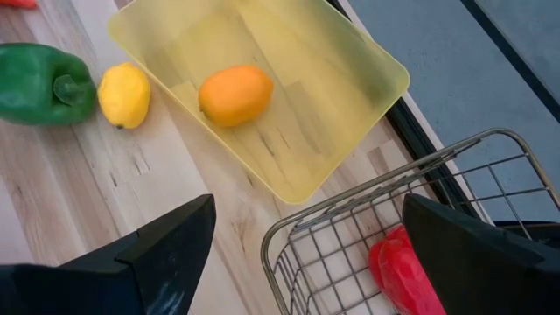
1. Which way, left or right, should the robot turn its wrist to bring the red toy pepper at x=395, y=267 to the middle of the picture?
right
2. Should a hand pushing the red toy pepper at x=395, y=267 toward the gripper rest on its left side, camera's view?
no
